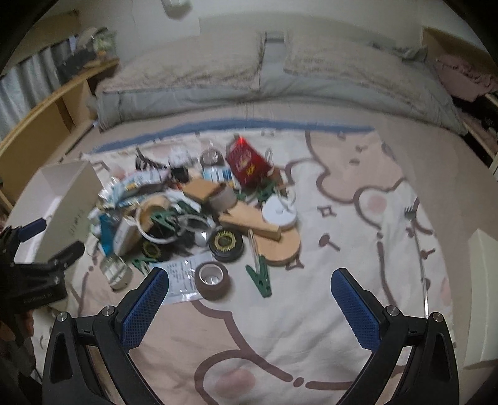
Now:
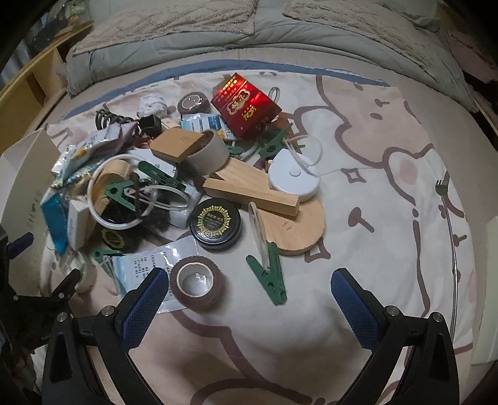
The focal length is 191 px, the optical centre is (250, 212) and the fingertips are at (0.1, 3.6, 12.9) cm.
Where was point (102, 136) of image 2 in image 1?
[148, 178]
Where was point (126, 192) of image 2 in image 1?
[168, 218]
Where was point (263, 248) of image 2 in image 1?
[256, 260]
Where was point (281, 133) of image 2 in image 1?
[273, 183]
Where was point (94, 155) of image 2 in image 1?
[141, 190]
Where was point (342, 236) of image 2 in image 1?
[314, 253]
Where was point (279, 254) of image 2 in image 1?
[267, 264]
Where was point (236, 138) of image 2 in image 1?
[242, 186]
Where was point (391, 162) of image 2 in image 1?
[361, 198]
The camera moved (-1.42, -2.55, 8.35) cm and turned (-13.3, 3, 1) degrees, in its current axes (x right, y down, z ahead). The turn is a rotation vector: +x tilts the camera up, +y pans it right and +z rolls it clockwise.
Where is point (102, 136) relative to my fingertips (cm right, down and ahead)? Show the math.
In image 1: (148, 178)
Lens distortion: too large to triangulate
Estimated depth: about 14.2 cm
Right of the camera: about -15.3 cm
Down from the camera: about -7.9 cm
Offset = (right, down, depth) - fingertips = (-15.3, -7.9, 14.2) - (0.1, 3.6, 12.9) = (-15.4, -11.5, 1.3) cm
Would the fingertips close on that exact spot? no
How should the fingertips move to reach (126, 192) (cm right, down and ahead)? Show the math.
In image 1: (168, 218)
Lens distortion: too large to triangulate
Estimated depth: about 13.5 cm
Right of the camera: about -10.3 cm
Down from the camera: about -1.6 cm
Offset = (right, down, depth) - fingertips = (-10.3, -1.6, 13.5) - (0.1, 3.6, 12.9) = (-10.4, -5.2, 0.6) cm
Would the fingertips close on that exact spot? no
